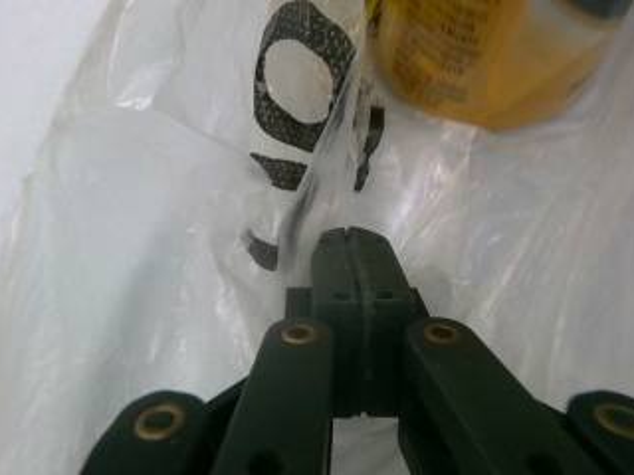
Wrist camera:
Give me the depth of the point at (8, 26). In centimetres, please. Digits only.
15.9
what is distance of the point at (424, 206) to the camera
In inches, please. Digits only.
4.7
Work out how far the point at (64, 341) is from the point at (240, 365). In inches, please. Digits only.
1.8
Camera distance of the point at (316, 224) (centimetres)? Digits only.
11.5
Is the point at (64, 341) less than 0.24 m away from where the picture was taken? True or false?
true
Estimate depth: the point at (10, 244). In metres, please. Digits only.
0.119
